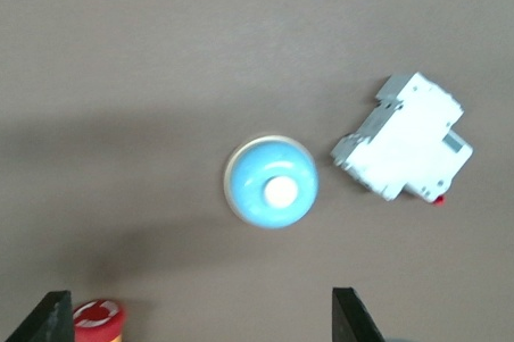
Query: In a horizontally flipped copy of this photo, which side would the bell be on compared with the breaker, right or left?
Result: right
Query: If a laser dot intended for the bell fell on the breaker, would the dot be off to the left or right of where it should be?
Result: right
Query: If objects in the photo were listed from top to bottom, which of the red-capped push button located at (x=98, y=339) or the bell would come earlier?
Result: the bell
